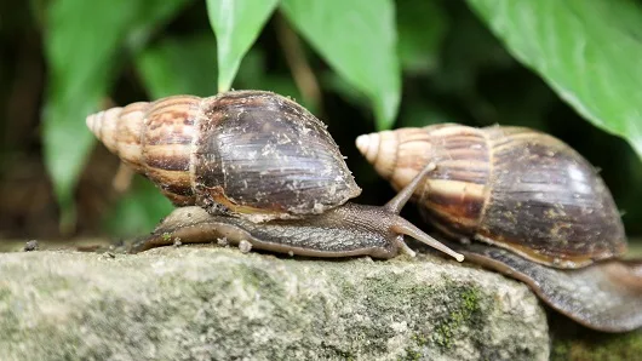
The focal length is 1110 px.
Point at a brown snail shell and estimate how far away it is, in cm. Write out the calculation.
Pixel: (230, 152)
Endpoints: (87, 125), (354, 181)
Apparent span = sqrt((354 - 87)^2 + (181 - 125)^2) = 273 px
Real span ≈ 7.3 cm
Distance = focal length * real span / apparent span = 1110 * 7.3 / 273 = 29.7 cm
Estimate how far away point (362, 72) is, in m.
0.332
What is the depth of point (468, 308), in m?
0.301
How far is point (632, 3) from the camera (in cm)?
36.4
